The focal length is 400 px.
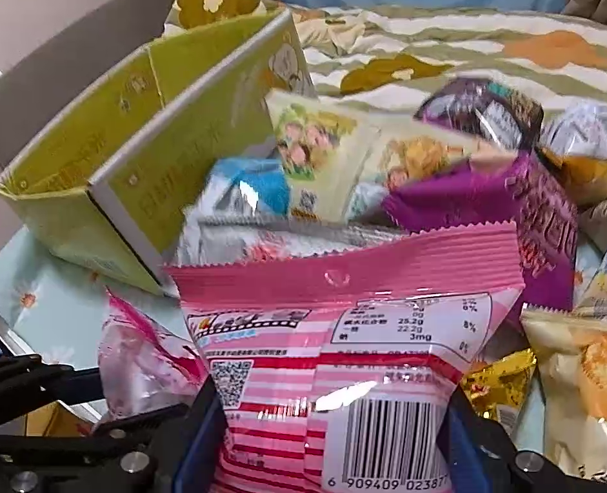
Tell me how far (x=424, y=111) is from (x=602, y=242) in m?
0.163

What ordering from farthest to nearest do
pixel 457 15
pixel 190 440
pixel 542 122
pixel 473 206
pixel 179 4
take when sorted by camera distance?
pixel 179 4
pixel 457 15
pixel 542 122
pixel 473 206
pixel 190 440

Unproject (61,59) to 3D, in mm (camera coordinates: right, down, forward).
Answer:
(-878, -696, 1120)

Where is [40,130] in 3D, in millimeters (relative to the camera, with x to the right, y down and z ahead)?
(-912, -420, 1110)

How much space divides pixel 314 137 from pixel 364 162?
1.26 inches

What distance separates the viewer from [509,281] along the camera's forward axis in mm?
100

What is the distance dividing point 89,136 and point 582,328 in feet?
1.791

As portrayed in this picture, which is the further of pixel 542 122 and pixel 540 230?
pixel 542 122

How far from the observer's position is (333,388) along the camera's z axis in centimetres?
8.8

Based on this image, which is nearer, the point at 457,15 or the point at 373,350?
the point at 373,350

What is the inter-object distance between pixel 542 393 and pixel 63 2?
5.756 ft

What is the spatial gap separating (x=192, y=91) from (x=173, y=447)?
27.3cm

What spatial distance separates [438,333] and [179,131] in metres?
0.257

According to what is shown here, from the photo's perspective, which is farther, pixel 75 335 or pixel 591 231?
pixel 75 335

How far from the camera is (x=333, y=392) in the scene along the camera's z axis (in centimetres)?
8.7

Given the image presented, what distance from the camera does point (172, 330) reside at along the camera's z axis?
0.295 m

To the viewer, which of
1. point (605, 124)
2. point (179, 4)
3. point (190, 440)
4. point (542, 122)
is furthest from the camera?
point (179, 4)

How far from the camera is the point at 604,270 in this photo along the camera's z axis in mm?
169

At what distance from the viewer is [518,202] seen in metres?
0.171

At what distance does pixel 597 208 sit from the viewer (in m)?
0.211

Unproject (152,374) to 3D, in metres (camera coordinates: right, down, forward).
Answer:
(-0.061, 0.050, 0.145)

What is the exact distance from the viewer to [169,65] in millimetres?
511

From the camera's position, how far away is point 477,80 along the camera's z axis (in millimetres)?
271
